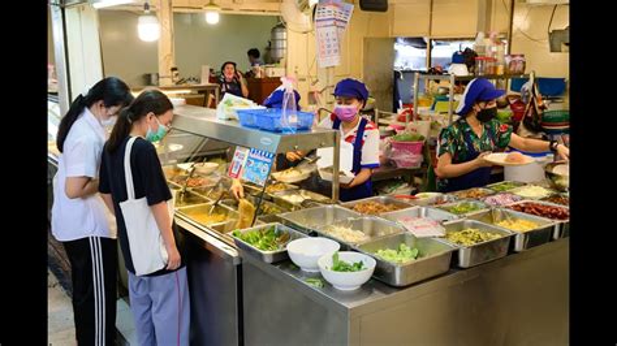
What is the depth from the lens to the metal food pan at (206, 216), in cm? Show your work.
Edge pixels: (177, 209), (235, 218)
True size parallel to the image plane ≈ 37.1 cm
Size in the image = √((235 − 177)² + (218 − 209)²) = 59 px
Focal length ≈ 530 px
Depth = focal length × true size ÷ size in the image = 530 × 37.1 ÷ 59 = 333.3 cm
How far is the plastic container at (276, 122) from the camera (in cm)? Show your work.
Edge pixels: (253, 120), (314, 120)
True size parallel to the image plane ≈ 30.6 cm
Size in the image = 314 − 253 = 61 px
Depth = focal length × true size ÷ size in the image = 530 × 30.6 ÷ 61 = 265.9 cm
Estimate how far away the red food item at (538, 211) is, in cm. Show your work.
Edge pixels: (508, 206), (569, 215)
True size parallel to the image plane ≈ 32.6 cm
Size in the image = √((569 − 508)² + (215 − 206)²) = 62 px
Depth = focal length × true size ÷ size in the image = 530 × 32.6 ÷ 62 = 278.7 cm
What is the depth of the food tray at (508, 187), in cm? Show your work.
Edge pixels: (487, 188), (525, 184)
True size parallel to the image plane ≈ 25.3 cm
Size in the image = √((525 − 487)² + (188 − 184)²) = 38 px
Depth = focal length × true size ÷ size in the image = 530 × 25.3 ÷ 38 = 352.9 cm
